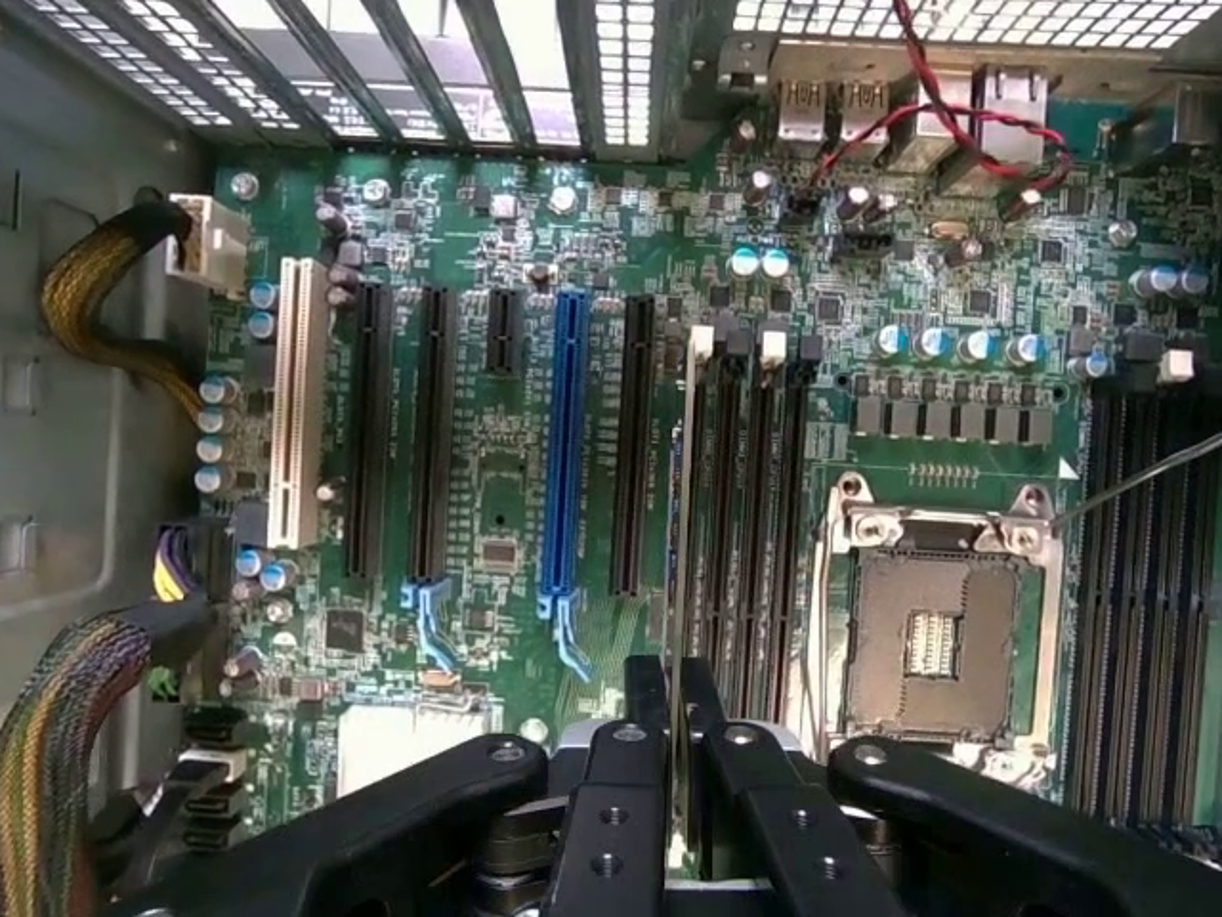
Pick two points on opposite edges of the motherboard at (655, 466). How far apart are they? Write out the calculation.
Actual size ~ 27.4 cm
Edges: (197, 484), (1090, 450)
Apparent size = sqrt((1090 - 197)**2 + (484 - 450)**2) = 894 px
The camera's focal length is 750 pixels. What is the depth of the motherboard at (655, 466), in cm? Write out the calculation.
Depth = focal length * actual size / apparent size = 750 * 27.4 / 894 = 23.0 cm
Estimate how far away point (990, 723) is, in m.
0.230
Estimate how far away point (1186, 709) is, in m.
0.227
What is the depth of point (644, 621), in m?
0.234
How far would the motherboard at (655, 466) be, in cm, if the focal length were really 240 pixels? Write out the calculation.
Depth = focal length * actual size / apparent size = 240 * 27.4 / 894 = 7.4 cm
